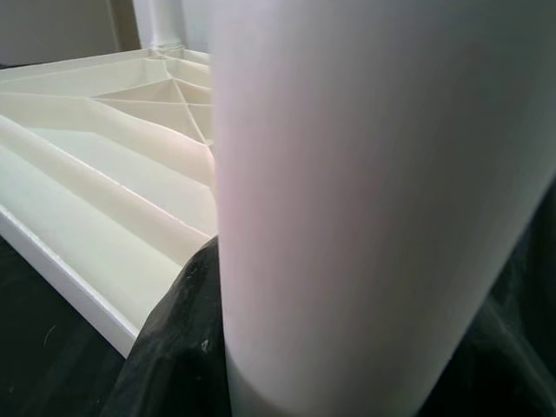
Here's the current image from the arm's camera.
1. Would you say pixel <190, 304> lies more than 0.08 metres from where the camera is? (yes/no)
No.
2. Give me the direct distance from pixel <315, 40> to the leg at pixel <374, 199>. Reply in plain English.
The actual distance between pixel <315, 40> and the leg at pixel <374, 199> is close to 0.02 metres.
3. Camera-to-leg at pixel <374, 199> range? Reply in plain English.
The depth of the leg at pixel <374, 199> is 0.05 metres.
